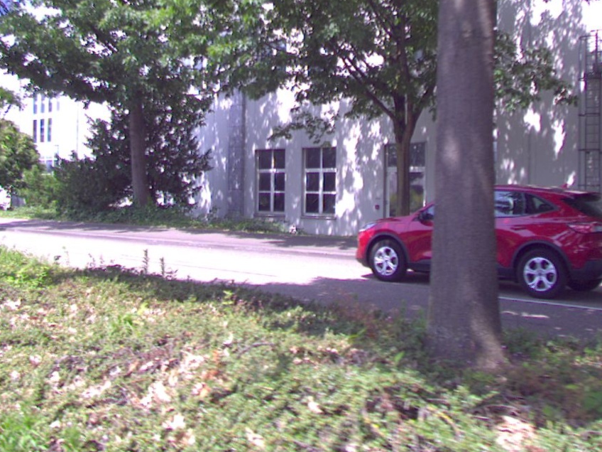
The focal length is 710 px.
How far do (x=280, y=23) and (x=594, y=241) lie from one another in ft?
32.6

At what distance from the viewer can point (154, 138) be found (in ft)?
97.9

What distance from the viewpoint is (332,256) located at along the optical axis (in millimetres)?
16721

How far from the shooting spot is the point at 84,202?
2994 centimetres

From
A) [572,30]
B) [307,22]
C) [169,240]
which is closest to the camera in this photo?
[307,22]

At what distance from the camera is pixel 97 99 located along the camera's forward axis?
87.2 feet

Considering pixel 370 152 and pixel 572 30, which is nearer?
pixel 572 30

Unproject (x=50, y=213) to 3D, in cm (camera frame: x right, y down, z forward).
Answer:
(-1201, -62, 3419)

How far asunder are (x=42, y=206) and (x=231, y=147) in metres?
9.57

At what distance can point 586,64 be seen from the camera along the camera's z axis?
23.1 meters

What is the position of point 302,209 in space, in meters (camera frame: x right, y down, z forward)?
(0.03, -0.76, 31.99)

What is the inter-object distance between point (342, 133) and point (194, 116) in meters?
6.55

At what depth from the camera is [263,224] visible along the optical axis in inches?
1085

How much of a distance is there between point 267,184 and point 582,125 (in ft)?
58.0

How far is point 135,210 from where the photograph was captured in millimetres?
27912

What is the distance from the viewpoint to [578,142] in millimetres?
23554

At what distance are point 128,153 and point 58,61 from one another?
7900mm

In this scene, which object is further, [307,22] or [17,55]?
[17,55]

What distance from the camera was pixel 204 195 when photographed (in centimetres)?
3626

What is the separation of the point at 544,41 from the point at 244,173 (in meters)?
15.5

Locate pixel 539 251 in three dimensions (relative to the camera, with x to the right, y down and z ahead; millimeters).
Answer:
(3428, 346, 10223)

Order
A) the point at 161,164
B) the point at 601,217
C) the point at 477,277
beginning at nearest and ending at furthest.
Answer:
the point at 601,217
the point at 477,277
the point at 161,164

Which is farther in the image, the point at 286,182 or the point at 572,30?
the point at 286,182
